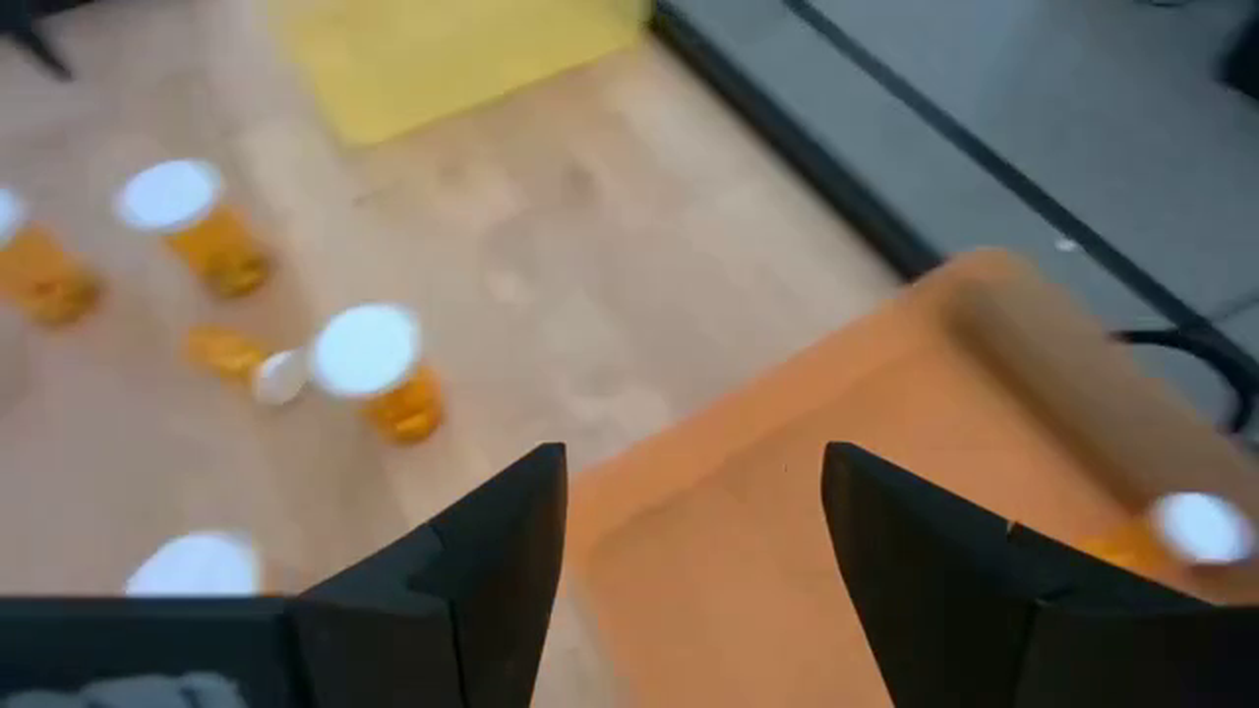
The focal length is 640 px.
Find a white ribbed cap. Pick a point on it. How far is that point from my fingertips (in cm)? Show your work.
Where the fingertips would meet: pixel (693, 466), depth: about 10.9 cm
White ribbed cap: pixel (1204, 528), depth: about 23.8 cm
Forward = object depth - fingertip depth = 23.8 - 10.9 = 12.9 cm
Right of the fingertips: about 20.6 cm
Down from the fingertips: about 4.6 cm
Distance = sqrt(forward^2 + right^2 + down^2) = sqrt(12.9^2 + 20.6^2 + 4.6^2) = 24.7 cm
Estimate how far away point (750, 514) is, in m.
0.304
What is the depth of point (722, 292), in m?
0.366
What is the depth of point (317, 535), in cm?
29.8
